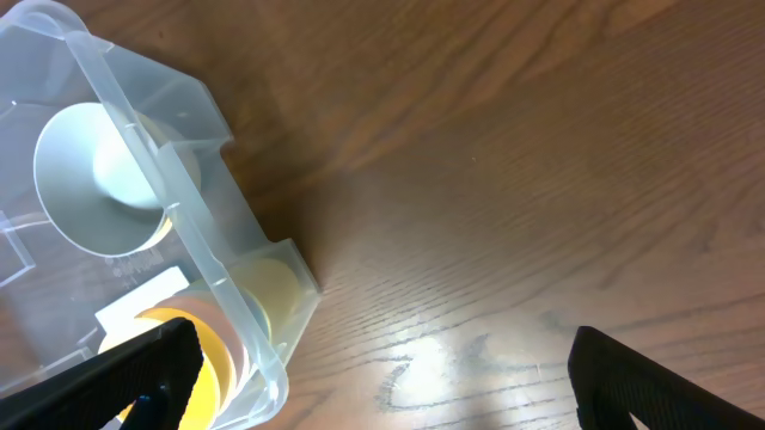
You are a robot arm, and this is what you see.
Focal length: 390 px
Input: Is the container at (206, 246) on the left or right of the gripper as seen in the photo?
Output: left
Input: Teleop check — nudging the hand 20 cm forward, would it still be short of the container? True or false?
Output: false
